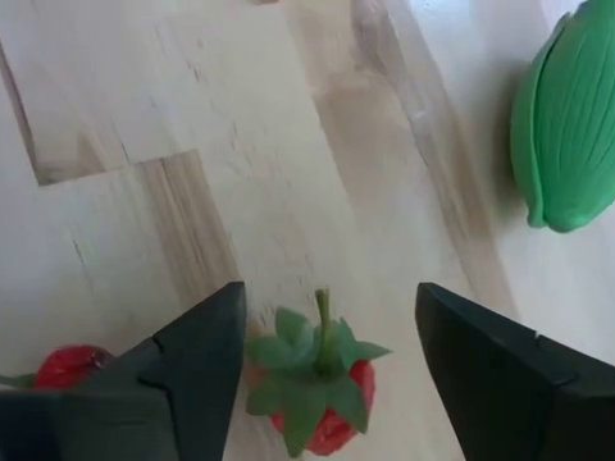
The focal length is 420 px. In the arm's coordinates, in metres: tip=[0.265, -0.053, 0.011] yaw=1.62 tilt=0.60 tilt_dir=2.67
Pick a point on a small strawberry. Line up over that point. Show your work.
Small strawberry: at (314, 391)
Going straight down, the gripper lands at: (303, 299)
Gap right in the image ≈ -0.006 m (measured in the arm's xy plane; from this camera angle, the point appears right of the landing spot)
Gap up in the image ≈ -0.024 m
Image right, in the arm's axes = (cos(yaw), sin(yaw)) = (cos(1.62), sin(1.62)) = (-0.049, 0.999)
Image up, in the arm's axes = (-sin(yaw), cos(yaw)) = (-0.999, -0.049)
Move = gap right * image right + gap up * image up = -0.006 * (-0.049, 0.999) + (-0.024) * (-0.999, -0.049) = (0.024, -0.005) m
Goal = tip + move = (0.265, -0.053) + (0.024, -0.005) = (0.289, -0.058) m
Distance to move = sqrt(0.024^2 + (-0.005)^2) = 0.025 m
Lined up before the move (within 0.02 m)? 0.025 >= 0.02, so no
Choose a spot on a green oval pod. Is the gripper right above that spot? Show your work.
Green oval pod: at (591, 97)
Going straight down, the gripper lands at: (303, 299)
Gap right in the image ≈ 0.099 m
Gap up in the image ≈ 0.072 m
Image right, in the arm's axes = (cos(yaw), sin(yaw)) = (cos(1.62), sin(1.62)) = (-0.049, 0.999)
Image up, in the arm's axes = (-sin(yaw), cos(yaw)) = (-0.999, -0.049)
Move = gap right * image right + gap up * image up = 0.099 * (-0.049, 0.999) + 0.072 * (-0.999, -0.049) = (-0.077, 0.095) m
Goal = tip + move = (0.265, -0.053) + (-0.077, 0.095) = (0.188, 0.042) m
Distance to move = sqrt((-0.077)^2 + 0.095^2) = 0.122 m
Lined up (within 0.02 m)? 0.122 >= 0.02, so no
